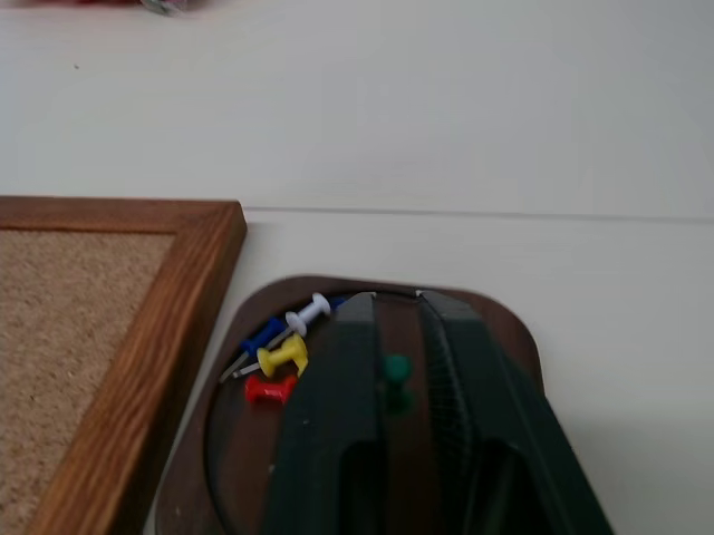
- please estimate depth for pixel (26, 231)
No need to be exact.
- Relative to the camera, pixel (26, 231) sits at a depth of 17 centimeters.
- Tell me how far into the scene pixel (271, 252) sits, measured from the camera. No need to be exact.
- The z-distance from the camera to pixel (271, 252) is 17 centimeters.
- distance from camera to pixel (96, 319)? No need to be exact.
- The z-distance from the camera to pixel (96, 319) is 14 centimeters.
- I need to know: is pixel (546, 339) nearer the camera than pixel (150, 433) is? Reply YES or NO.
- NO
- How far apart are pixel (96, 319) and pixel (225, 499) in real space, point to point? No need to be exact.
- The straight-line distance between pixel (96, 319) and pixel (225, 499) is 7 centimeters.
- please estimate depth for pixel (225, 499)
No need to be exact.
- The distance between the lens and pixel (225, 499) is 11 centimeters.
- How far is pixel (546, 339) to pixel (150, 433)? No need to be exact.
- The distance from pixel (546, 339) to pixel (150, 433) is 12 centimeters.
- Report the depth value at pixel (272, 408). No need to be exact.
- The camera sees pixel (272, 408) at a depth of 12 centimeters.
